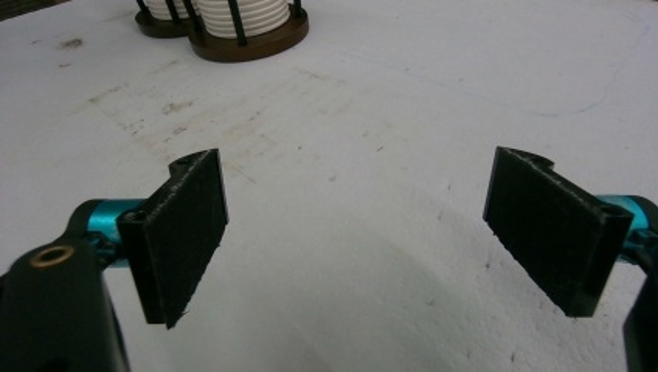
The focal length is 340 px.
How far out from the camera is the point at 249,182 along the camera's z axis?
175 millimetres

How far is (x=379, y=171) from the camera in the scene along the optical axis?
0.171 meters

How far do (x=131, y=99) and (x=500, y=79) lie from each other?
261mm

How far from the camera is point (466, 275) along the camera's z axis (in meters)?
0.128

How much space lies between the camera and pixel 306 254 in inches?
5.57

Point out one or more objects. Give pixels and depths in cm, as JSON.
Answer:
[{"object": "holder", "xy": [242, 41], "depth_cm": 26.6}]

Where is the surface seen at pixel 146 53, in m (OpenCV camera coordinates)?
(-0.166, -0.121, 0.306)

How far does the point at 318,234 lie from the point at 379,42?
192 millimetres

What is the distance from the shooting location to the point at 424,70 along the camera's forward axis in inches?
9.27

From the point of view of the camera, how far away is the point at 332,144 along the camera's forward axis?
0.189 meters

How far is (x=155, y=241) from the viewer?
0.067m

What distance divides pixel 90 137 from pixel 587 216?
260mm

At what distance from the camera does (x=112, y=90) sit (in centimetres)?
26.3

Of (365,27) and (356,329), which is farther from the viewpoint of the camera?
(365,27)

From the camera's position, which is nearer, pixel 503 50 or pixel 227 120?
pixel 227 120

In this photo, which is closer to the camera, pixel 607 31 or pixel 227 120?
pixel 227 120

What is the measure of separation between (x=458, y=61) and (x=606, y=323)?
0.187 meters

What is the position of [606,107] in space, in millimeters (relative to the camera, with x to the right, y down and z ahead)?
(156, -44, 188)
